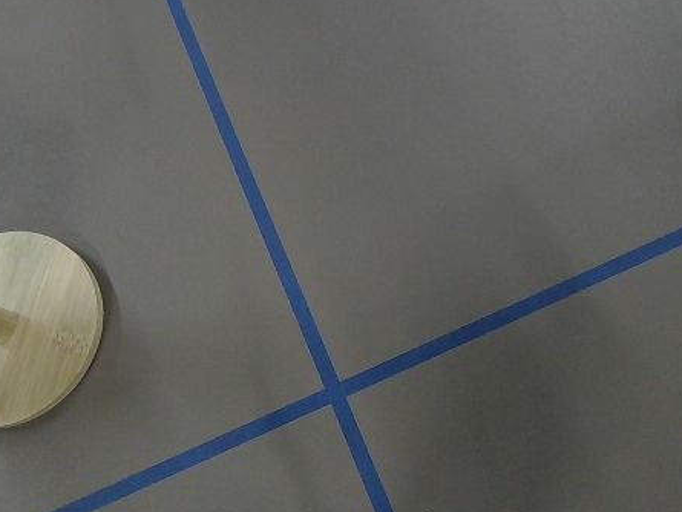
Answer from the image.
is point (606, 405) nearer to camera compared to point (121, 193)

yes

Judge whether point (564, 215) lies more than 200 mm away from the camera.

yes

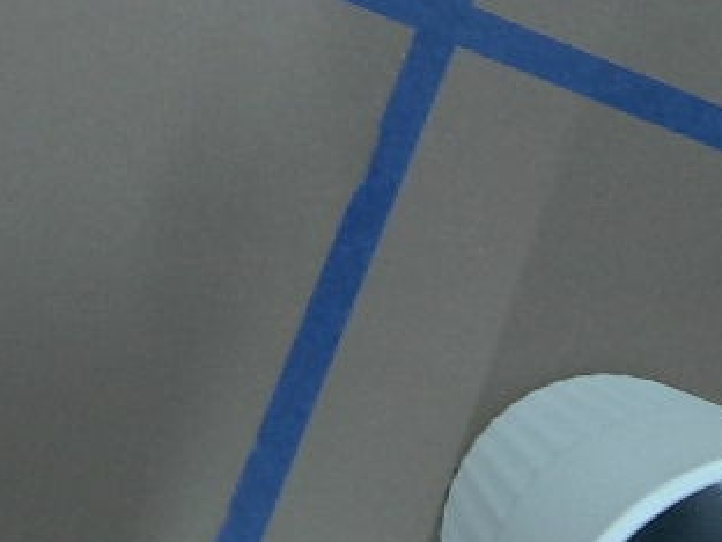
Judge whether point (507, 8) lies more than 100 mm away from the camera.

yes

